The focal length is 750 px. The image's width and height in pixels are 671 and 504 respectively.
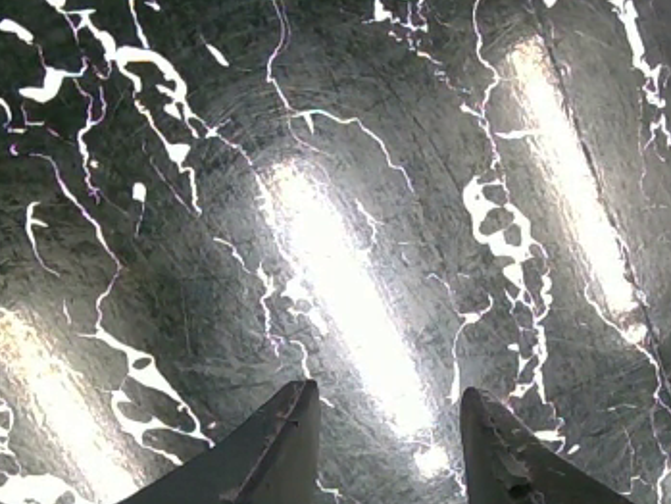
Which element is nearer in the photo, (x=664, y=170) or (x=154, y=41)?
(x=154, y=41)

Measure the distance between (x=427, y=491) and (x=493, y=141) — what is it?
15.7cm

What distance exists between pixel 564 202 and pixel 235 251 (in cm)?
14.7

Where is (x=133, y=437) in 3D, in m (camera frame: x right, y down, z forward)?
(-0.079, 0.073, 0.297)

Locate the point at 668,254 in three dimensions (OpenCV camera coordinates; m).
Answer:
(0.159, 0.001, 0.347)

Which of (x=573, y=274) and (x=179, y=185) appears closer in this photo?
(x=179, y=185)

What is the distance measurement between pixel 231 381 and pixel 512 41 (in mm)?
184

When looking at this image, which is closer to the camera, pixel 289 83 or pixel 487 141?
pixel 289 83

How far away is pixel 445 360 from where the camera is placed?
1.066 ft

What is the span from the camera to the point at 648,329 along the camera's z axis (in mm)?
349

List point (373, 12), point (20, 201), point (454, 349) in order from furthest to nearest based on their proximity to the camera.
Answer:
point (454, 349), point (373, 12), point (20, 201)

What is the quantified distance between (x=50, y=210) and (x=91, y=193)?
0.01m

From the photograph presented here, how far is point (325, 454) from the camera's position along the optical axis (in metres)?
0.32

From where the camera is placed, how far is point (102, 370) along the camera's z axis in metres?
0.29

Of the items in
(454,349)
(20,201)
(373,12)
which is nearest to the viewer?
(20,201)

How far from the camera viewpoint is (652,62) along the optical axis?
1.103ft

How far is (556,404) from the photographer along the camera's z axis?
340mm

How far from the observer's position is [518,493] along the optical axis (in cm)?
8.8

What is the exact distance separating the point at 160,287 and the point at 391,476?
0.13 metres

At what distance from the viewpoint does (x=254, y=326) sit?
30.5 centimetres

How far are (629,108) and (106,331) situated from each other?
244 mm

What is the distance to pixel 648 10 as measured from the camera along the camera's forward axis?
33.3 cm

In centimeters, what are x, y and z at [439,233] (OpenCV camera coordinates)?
(4.5, -0.7, 32.0)
